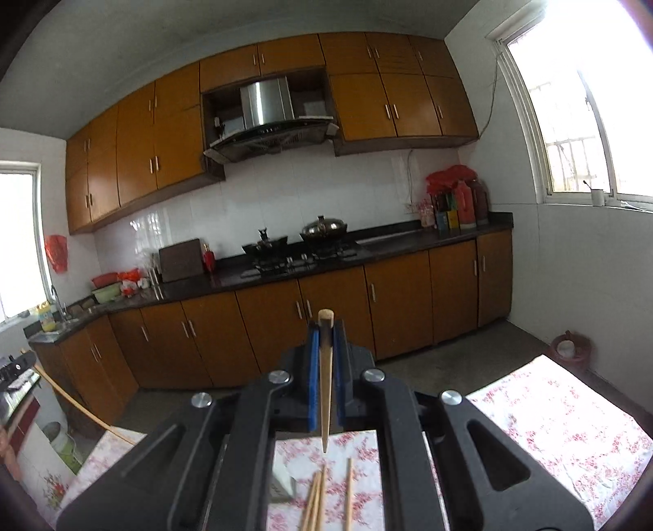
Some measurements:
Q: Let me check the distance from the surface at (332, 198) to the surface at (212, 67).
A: roughly 1.41 meters
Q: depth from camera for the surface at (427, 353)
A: roughly 1.56 meters
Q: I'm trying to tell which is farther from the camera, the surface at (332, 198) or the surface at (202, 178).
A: the surface at (332, 198)
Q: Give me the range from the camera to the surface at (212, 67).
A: roughly 1.24 meters
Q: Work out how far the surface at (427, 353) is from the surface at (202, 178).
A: roughly 1.97 meters
